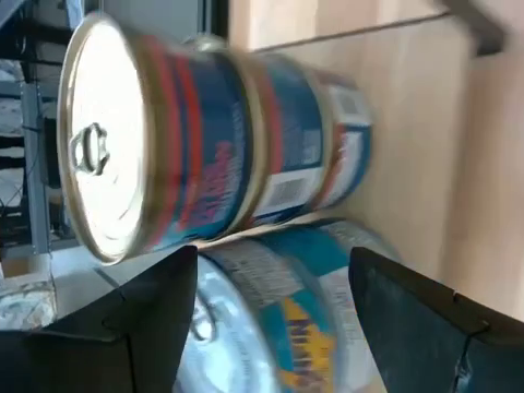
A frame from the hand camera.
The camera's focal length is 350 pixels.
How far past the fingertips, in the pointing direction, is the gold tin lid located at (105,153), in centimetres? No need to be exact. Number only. 2
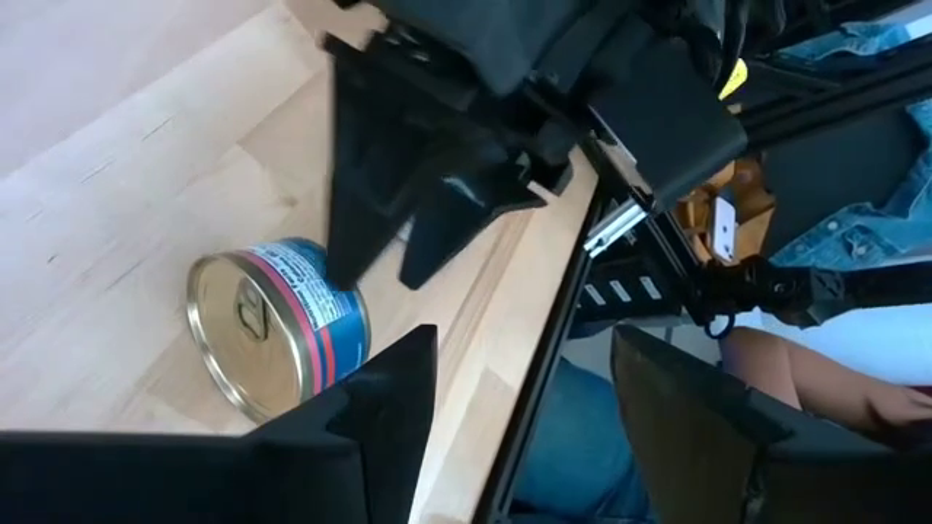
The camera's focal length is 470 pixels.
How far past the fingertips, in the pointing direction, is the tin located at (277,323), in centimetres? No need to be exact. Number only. 7
